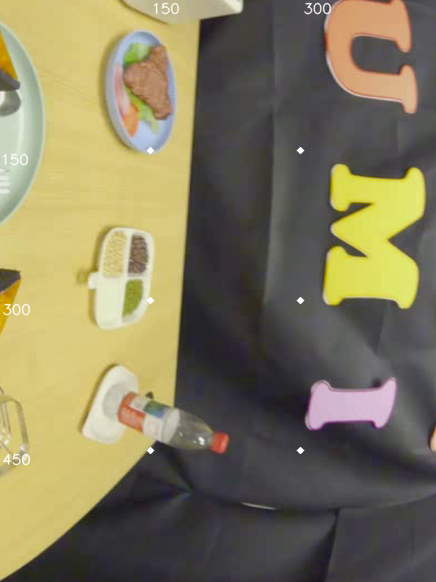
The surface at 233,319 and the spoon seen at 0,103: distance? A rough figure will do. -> roughly 842 mm
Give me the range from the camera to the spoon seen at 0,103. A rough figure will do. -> roughly 235 mm
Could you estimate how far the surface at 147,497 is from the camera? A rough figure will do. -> roughly 1016 mm
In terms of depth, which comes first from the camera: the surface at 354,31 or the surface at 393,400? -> the surface at 354,31
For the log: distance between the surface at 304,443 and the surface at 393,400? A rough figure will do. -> roughly 328 mm
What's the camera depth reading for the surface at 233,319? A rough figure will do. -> roughly 991 mm
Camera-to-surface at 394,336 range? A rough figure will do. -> roughly 882 mm
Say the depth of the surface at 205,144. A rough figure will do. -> roughly 882 mm
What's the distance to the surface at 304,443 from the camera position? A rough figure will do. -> roughly 995 mm
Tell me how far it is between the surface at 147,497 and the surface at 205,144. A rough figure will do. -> roughly 1118 mm
